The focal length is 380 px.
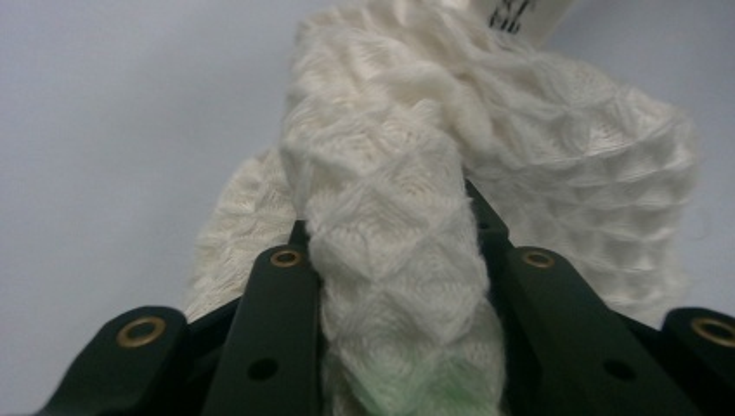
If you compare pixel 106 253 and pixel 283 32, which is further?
pixel 283 32

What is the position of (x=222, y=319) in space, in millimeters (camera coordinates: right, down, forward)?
(-27, 21, 71)

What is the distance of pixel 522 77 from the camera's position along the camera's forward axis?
0.11 metres

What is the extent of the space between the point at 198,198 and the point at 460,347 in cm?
9.4

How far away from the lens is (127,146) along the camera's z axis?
4.91 inches

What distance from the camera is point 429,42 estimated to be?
115mm

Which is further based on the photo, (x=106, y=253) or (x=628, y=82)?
(x=628, y=82)

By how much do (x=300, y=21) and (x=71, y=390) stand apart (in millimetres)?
132

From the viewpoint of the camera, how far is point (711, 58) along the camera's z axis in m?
0.16

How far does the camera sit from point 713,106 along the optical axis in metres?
0.15

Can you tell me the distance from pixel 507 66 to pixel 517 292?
0.220ft

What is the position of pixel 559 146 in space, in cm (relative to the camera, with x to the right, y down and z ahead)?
(5.3, -1.7, 10.5)

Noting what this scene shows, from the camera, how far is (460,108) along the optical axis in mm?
98

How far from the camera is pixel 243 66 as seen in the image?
138 mm

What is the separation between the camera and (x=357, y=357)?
6.3 centimetres

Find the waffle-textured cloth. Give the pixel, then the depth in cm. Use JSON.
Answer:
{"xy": [406, 234], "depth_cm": 7.0}

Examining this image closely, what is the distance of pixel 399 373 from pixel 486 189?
0.203ft

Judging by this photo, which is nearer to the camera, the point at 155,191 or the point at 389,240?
the point at 389,240
